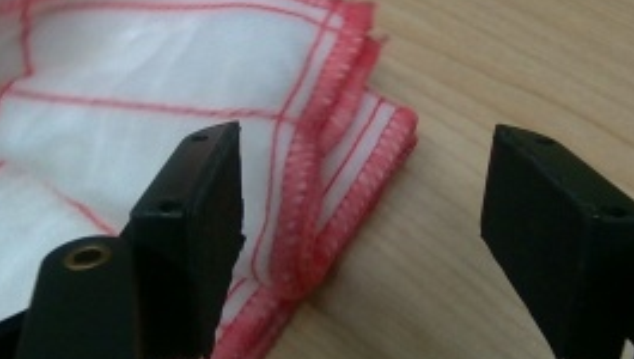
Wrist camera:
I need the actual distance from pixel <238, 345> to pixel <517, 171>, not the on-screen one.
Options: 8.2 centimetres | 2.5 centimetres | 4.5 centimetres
8.2 centimetres
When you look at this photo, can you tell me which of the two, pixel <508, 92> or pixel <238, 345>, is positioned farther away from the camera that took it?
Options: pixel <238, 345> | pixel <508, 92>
pixel <508, 92>
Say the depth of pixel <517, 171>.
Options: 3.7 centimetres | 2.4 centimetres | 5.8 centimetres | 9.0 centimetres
9.0 centimetres
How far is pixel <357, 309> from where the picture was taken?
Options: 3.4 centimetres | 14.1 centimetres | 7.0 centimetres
14.1 centimetres
